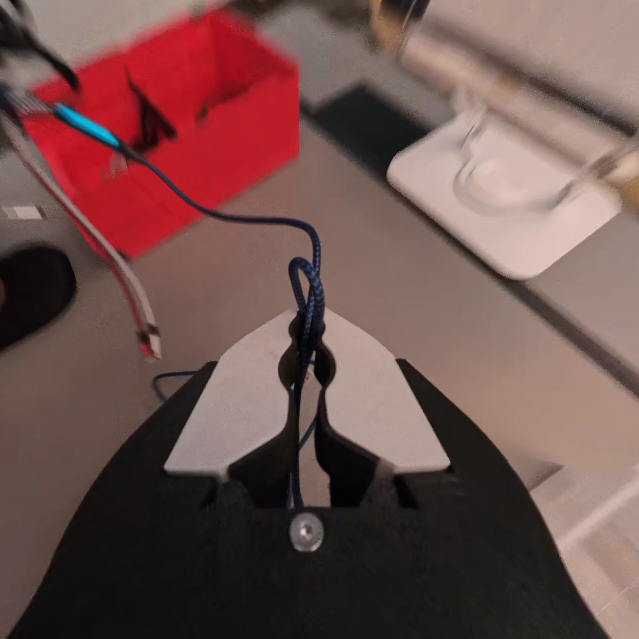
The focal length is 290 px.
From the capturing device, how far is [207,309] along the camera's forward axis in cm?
33.0

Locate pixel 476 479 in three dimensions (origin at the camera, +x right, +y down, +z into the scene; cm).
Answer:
(3.3, 3.4, 6.2)

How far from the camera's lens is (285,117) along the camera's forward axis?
35.4 centimetres

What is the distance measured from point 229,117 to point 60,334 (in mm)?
308

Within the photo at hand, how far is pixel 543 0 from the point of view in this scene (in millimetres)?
198

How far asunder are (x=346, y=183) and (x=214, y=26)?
0.926ft

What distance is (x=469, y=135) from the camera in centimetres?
37.9

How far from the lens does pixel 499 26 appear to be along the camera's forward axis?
21.8cm

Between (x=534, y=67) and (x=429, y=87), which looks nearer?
(x=534, y=67)

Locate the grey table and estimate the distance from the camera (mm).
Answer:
(358, 262), 341 mm

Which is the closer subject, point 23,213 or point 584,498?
point 584,498

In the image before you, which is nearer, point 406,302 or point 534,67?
point 534,67

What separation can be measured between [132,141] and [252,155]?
21.8cm

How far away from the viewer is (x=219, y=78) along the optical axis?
45.3 centimetres

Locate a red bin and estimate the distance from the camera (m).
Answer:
[189,93], 0.441 m

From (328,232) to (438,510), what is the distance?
0.338m

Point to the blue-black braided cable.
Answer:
(307, 281)

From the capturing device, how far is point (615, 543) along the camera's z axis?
8.69 inches

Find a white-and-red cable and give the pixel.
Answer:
(128,281)

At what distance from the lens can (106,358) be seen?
31.3cm

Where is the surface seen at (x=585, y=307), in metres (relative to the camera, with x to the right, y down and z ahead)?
(0.265, -0.012, 0.300)
